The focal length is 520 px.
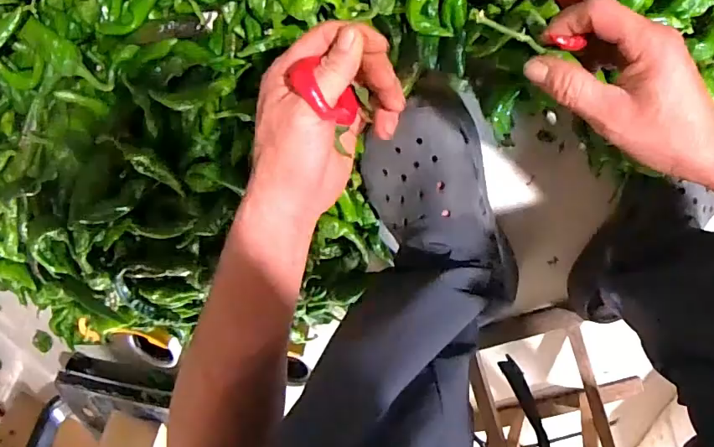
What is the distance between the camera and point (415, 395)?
0.293 m

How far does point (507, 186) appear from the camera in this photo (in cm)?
50.7

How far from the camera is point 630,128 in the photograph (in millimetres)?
246

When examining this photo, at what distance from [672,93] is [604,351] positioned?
1.981 feet

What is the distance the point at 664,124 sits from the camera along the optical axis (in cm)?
23.6

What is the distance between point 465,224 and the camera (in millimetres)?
464

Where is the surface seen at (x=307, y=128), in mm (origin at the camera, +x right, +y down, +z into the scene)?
(-30, -54, 298)

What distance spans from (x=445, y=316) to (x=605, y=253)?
24.2 centimetres

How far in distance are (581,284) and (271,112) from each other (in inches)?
15.22

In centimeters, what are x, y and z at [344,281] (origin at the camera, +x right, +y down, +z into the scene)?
(-1.5, 6.4, 57.6)

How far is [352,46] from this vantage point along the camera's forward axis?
0.294m

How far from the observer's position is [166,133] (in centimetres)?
47.3

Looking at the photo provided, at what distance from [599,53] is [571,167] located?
20.1 centimetres

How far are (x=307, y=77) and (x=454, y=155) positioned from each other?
0.670 ft

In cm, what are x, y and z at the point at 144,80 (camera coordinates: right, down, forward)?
(-20.1, -12.2, 43.0)

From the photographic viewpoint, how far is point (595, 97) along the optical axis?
0.253 m

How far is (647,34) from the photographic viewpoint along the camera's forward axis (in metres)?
0.225

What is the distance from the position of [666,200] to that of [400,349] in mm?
298
